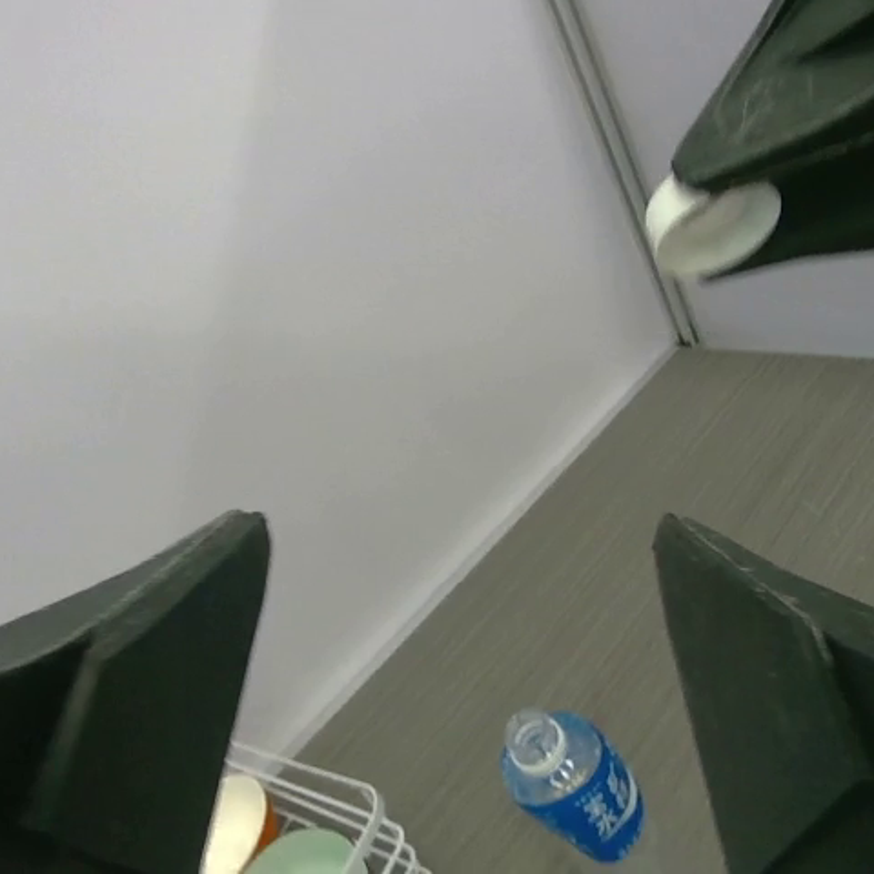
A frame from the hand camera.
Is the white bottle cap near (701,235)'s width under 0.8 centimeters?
No.

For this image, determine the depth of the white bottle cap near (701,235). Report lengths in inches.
7.1

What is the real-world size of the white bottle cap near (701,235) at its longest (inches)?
1.2

